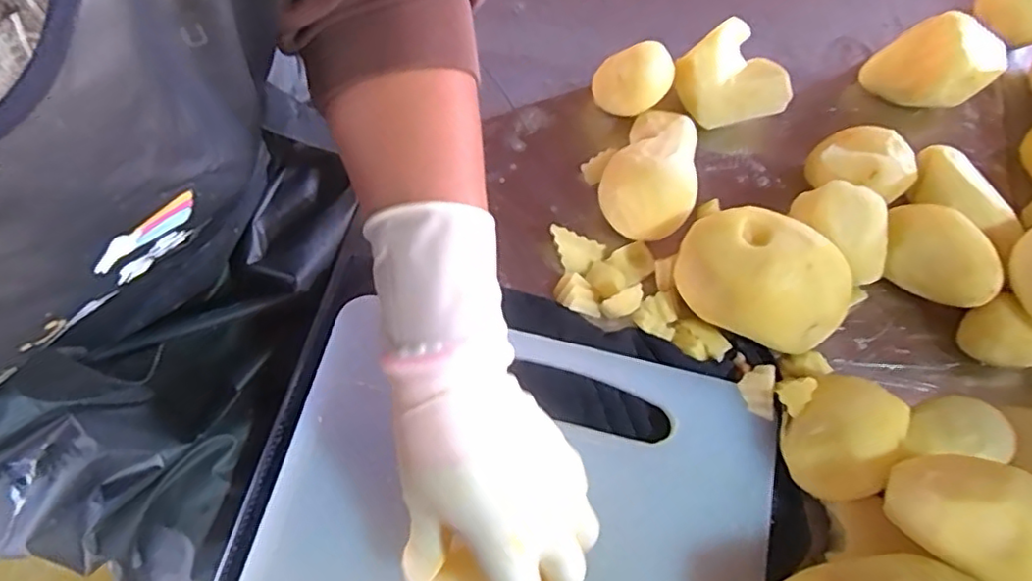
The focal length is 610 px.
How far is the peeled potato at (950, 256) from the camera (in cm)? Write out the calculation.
Endpoints: (883, 272), (1004, 272)
True span ≈ 7.8 cm
Span in the image = 1004 - 883 = 121 px
Depth = focal length · true span / span in the image = 610 · 7.8 / 121 = 39.3 cm
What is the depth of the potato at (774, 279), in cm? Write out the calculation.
Endpoints: (681, 243), (847, 314)
True span ≈ 11.2 cm
Span in the image = √((847 - 681)² + (314 - 243)²) = 181 px
Depth = focal length · true span / span in the image = 610 · 11.2 / 181 = 37.7 cm
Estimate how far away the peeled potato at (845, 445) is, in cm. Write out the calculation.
Endpoints: (781, 436), (906, 436)
True span ≈ 6.9 cm
Span in the image = 906 - 781 = 125 px
Depth = focal length · true span / span in the image = 610 · 6.9 / 125 = 33.7 cm
